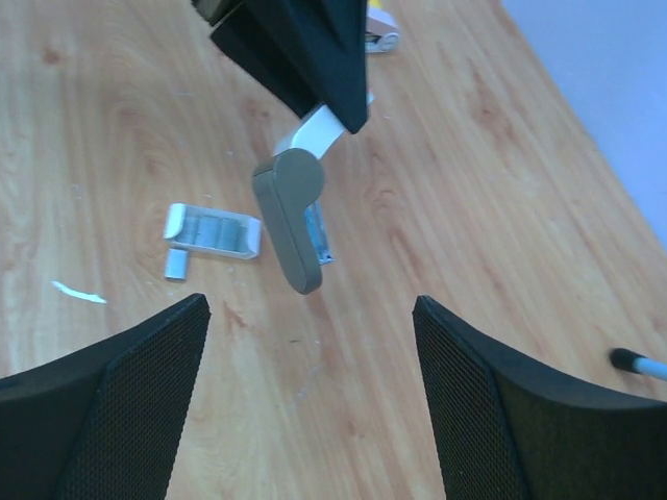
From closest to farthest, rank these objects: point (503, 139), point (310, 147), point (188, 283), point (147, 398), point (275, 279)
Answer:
point (147, 398), point (310, 147), point (188, 283), point (275, 279), point (503, 139)

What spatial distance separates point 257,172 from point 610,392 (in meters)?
0.17

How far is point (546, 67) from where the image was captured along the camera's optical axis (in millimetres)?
615

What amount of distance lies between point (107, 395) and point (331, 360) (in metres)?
0.25

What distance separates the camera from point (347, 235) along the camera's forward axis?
0.38 meters

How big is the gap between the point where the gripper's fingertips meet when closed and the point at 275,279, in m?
0.19

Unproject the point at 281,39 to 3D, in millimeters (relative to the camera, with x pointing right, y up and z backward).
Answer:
(-22, 91, -192)

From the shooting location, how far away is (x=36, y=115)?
0.33 meters

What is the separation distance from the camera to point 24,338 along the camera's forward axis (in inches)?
10.41

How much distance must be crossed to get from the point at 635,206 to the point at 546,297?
0.22 m

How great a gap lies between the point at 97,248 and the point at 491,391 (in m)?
0.29

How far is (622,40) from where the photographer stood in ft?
1.72

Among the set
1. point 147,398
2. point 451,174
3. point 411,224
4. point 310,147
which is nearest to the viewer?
point 147,398

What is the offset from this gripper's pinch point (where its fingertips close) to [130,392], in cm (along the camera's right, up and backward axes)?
(-3.4, -1.1, 5.7)

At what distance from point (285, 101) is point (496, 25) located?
0.53 meters

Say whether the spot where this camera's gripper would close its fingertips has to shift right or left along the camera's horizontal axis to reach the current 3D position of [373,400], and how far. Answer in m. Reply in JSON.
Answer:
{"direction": "right", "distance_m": 0.037}

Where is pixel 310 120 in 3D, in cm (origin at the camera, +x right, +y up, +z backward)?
(-1.1, 6.0, -20.6)

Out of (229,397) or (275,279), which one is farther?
(275,279)

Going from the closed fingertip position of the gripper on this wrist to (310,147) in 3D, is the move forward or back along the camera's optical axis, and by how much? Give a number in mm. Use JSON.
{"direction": "forward", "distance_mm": 57}

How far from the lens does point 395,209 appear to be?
0.41 meters

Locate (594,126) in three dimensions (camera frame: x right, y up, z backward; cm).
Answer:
(33.3, 15.8, -57.1)

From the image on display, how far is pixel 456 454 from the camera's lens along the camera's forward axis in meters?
0.10

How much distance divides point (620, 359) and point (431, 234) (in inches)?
8.01

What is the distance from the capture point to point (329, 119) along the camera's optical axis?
0.21 metres

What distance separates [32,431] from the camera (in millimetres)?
62

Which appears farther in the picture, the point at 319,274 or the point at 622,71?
the point at 622,71
